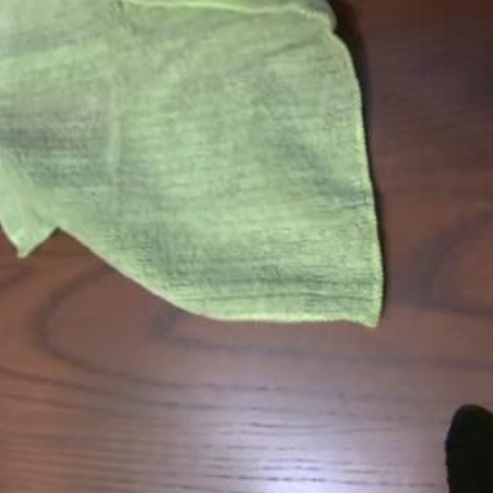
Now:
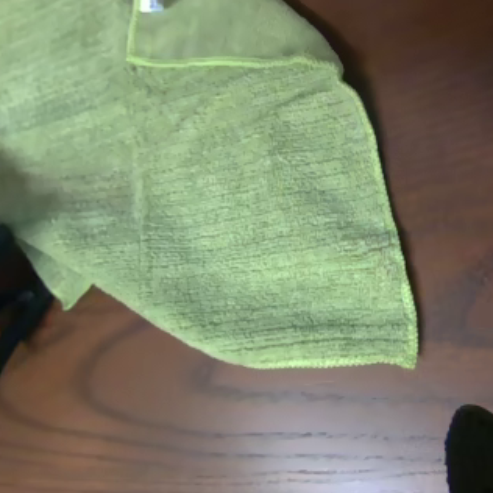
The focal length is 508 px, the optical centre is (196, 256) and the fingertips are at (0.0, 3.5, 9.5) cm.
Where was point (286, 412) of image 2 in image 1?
[244, 365]
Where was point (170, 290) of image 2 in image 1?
[139, 236]
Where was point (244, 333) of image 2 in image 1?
[210, 283]
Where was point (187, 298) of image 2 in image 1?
[156, 245]
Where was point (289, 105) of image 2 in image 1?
[277, 55]
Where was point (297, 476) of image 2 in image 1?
[249, 429]
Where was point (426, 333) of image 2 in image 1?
[390, 293]
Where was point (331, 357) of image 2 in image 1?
[295, 311]
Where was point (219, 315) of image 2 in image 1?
[186, 265]
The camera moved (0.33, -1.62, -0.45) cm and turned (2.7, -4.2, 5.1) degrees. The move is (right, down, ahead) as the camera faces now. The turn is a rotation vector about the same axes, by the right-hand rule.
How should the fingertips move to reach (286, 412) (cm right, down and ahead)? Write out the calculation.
Match in image 1: (244, 365)
Lens distortion: small
With the camera's turn undone = (244, 365) rotated by (-2.7, 4.2, -5.1) degrees = (293, 385)
Parallax in y = 385 - 412 = -27 px
Pixels from centre = 385 - 256 = 129 px
Depth = (focal length × move down - pixels from centre × move ahead) / parallax = (508 × (-1.62) - 129 × (-0.45)) / (-27) = (-822.96 - (-58.05)) / (-27) = -764.91 / (-27) = 28.3 cm
Right of the camera = (x - centre x) × depth / focal length = (286 - 196) × 28.3 / 508 = 5.0 cm
Down from the camera = (y - centre y) × depth / focal length = (412 - 256) × 28.3 / 508 = 8.7 cm
Offset = (right, down, depth) - fingertips = (5.0, 8.7, 28.3) - (0.0, 3.5, 9.5) = (5.0, 5.2, 18.8) cm
Between the fingers? no
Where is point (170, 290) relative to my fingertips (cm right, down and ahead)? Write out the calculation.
Match in image 1: (139, 236)
Lens distortion: small
With the camera's turn undone = (139, 236) rotated by (-2.7, 4.2, -5.1) degrees = (176, 263)
Parallax in y = 263 - 290 = -27 px
Pixels from centre = 263 - 256 = 7 px
Depth = (focal length × move down - pixels from centre × move ahead) / parallax = (508 × (-1.62) - 7 × (-0.45)) / (-27) = (-822.96 - (-3.15)) / (-27) = -819.81 / (-27) = 30.4 cm
Right of the camera = (x - centre x) × depth / focal length = (170 - 196) × 30.4 / 508 = -1.6 cm
Down from the camera = (y - centre y) × depth / focal length = (290 - 256) × 30.4 / 508 = 2.0 cm
Offset = (right, down, depth) - fingertips = (-1.6, 2.0, 30.4) - (0.0, 3.5, 9.5) = (-1.6, -1.5, 20.9) cm
Between the fingers? no
